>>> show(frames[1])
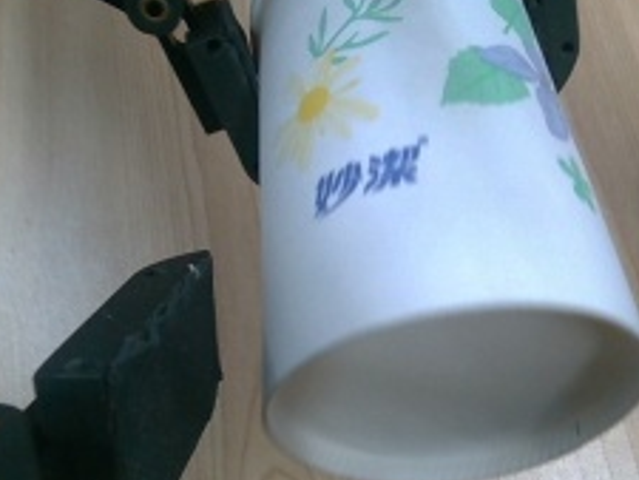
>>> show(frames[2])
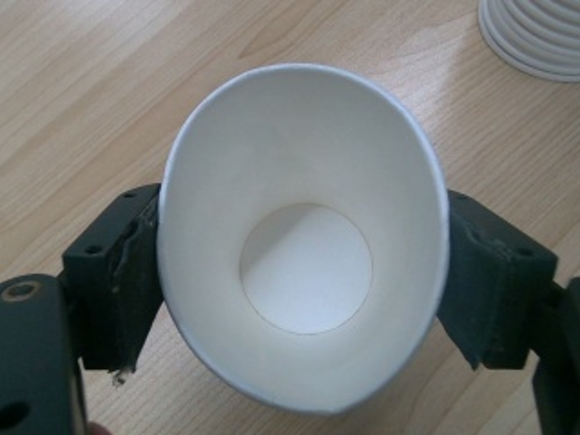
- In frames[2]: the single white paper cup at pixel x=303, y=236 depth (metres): 0.150
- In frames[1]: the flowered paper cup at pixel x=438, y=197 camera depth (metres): 0.066
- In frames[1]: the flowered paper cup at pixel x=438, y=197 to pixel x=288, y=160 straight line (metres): 0.038
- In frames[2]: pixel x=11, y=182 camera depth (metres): 0.191
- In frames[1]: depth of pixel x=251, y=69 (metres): 0.124
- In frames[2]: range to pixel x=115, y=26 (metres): 0.209
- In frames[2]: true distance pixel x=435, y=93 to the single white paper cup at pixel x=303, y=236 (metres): 0.091
